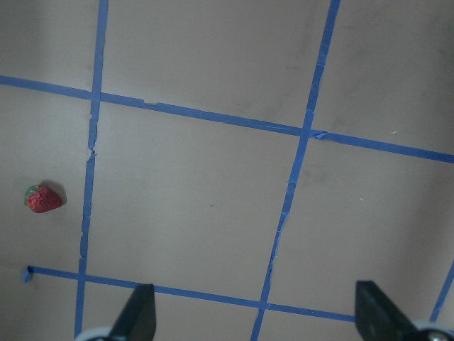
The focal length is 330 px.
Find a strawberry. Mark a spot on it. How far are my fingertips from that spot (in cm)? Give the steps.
Where the fingertips would meet: at (253, 290), depth ≈ 16.0 cm
Strawberry: at (41, 199), depth ≈ 37.7 cm
Forward = object depth - fingertip depth = 37.7 - 16.0 = 21.7 cm
Right of the fingertips ≈ -22.6 cm
Down from the fingertips ≈ -2.6 cm
Straight-line distance = √(forward² + right² + down²) = √(21.7² + (-22.6)² + (-2.6)²) = 31.4 cm
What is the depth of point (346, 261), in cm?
42.6
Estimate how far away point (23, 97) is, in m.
0.37
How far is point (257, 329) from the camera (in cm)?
45.3
